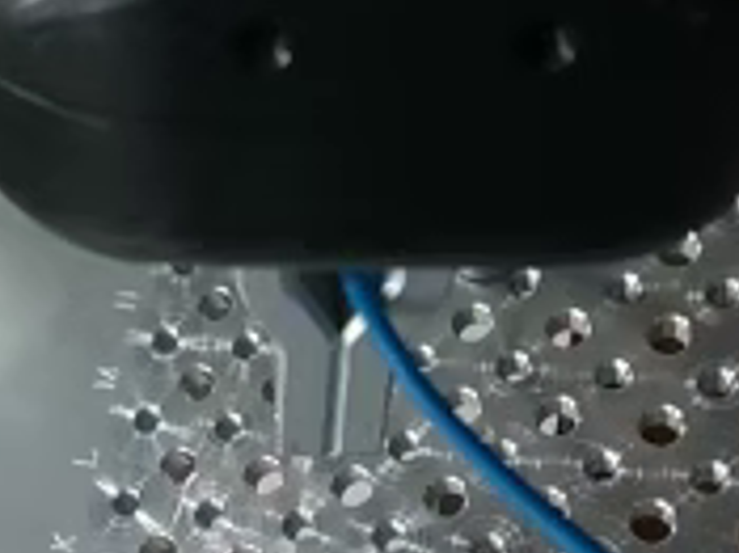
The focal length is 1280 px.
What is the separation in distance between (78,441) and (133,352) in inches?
0.96

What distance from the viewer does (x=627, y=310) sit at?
0.276m

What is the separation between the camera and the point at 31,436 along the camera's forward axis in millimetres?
292

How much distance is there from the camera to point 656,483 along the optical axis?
0.258m

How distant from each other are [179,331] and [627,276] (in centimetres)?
10.0

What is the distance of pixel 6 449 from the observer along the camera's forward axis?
291 millimetres

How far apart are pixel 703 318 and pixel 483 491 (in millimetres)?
57

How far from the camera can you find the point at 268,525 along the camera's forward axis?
0.270 m

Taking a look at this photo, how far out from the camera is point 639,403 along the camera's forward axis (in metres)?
0.266

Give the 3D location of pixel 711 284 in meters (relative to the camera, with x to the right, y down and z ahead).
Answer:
(0.070, 0.002, 0.275)

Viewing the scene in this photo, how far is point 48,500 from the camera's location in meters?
0.284

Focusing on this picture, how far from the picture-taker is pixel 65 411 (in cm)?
29.3

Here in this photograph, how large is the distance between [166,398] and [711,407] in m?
0.116

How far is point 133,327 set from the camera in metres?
0.298

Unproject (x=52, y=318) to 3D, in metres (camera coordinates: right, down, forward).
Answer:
(-0.076, 0.010, 0.304)

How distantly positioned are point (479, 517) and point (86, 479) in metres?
0.089

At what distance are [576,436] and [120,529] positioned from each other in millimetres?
100

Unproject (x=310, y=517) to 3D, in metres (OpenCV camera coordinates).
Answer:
(-0.012, 0.051, 0.271)
